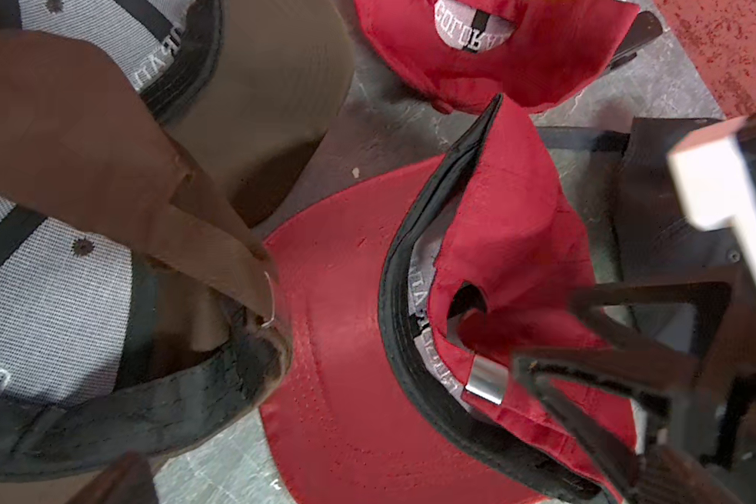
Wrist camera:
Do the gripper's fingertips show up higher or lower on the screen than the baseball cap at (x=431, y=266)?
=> Lower.
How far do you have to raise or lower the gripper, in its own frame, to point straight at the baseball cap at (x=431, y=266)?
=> Down 7.4 cm.
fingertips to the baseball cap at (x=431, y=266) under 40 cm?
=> Yep.
